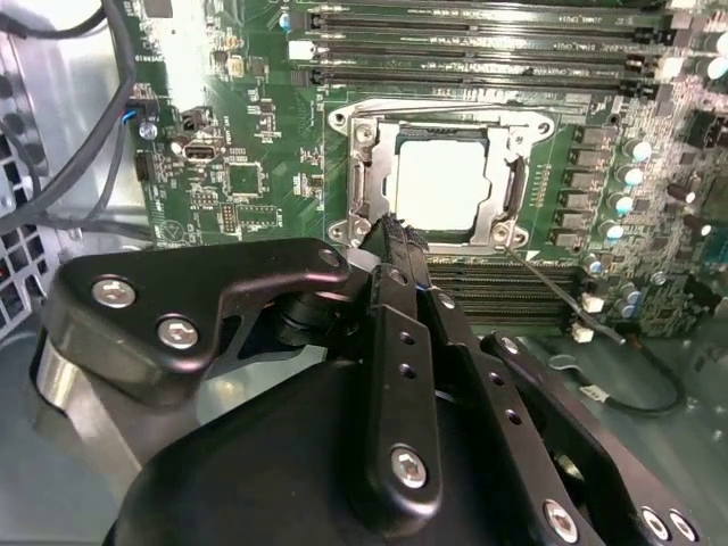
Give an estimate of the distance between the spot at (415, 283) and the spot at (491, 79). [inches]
They're about 4.6 in apart.
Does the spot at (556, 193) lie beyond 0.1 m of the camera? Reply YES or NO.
YES
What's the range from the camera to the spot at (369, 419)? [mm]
Roughly 68 mm.
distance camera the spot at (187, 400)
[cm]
The camera is 7.0 cm from the spot at (187, 400).
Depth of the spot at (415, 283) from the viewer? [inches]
Around 5.0 in.
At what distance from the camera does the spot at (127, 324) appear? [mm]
It's about 66 mm away.
